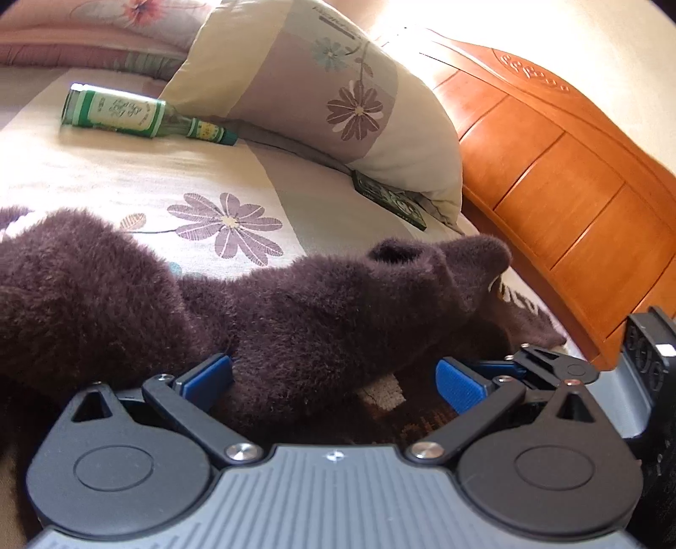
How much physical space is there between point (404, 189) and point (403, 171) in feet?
0.189

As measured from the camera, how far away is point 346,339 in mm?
166

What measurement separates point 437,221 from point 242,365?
601mm

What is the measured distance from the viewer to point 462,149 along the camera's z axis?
93.8 cm

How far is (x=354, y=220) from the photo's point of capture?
1.335ft

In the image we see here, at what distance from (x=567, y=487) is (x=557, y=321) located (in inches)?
33.80

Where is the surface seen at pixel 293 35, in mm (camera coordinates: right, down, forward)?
(-60, -367, 352)

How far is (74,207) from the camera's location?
0.556 feet

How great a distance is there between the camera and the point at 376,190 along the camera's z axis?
52.3cm

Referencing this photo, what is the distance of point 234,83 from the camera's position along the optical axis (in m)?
0.345

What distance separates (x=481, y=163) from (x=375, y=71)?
601mm

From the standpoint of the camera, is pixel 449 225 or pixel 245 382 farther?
pixel 449 225

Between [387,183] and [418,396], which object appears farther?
[387,183]

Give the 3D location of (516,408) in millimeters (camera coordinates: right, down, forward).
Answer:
(54, 36, 77)

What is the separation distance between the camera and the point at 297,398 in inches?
5.72

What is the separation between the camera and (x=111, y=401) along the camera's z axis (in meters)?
0.066

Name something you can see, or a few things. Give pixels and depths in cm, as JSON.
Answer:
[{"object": "dark fuzzy sweater", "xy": [320, 304], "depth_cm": 16.6}, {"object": "bed", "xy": [127, 178], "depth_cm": 22.5}]

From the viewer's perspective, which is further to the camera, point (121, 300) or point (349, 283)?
point (349, 283)
